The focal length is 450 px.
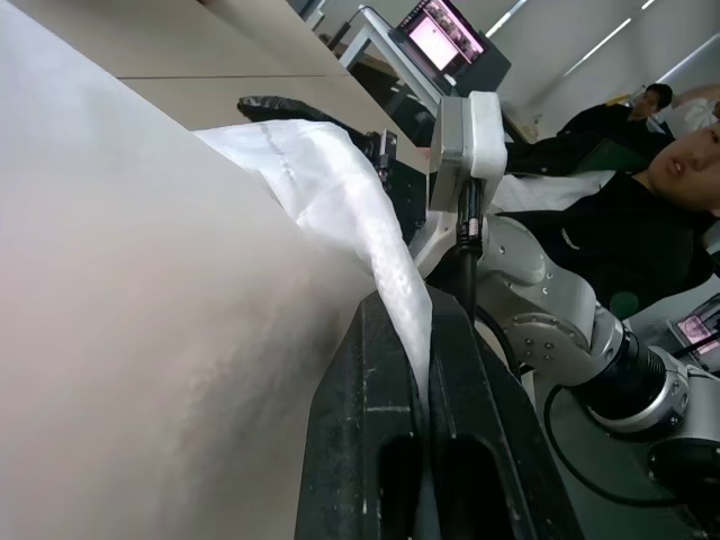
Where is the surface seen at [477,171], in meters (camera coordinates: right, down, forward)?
(0.039, -0.033, 0.146)

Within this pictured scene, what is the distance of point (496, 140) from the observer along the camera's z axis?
14.7cm

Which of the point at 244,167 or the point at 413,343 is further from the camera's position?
the point at 244,167

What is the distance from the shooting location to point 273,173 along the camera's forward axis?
11.7 cm

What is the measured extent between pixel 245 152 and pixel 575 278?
226 millimetres

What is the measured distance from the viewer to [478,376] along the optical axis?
0.064 meters

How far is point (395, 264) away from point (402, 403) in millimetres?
25

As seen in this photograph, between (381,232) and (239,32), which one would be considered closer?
(381,232)

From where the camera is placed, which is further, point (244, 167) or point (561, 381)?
point (561, 381)

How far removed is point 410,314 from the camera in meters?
0.071

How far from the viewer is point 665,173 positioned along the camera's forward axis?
0.927 meters

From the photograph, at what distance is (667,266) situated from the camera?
0.909 m

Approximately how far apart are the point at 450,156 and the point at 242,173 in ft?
0.225

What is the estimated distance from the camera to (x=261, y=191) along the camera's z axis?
0.116 metres

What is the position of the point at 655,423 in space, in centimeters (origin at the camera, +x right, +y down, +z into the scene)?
(19.7, 10.2, 29.3)

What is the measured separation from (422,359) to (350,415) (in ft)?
0.045

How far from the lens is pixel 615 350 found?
27.7 centimetres

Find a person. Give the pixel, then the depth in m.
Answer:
(630,191), 0.947 m
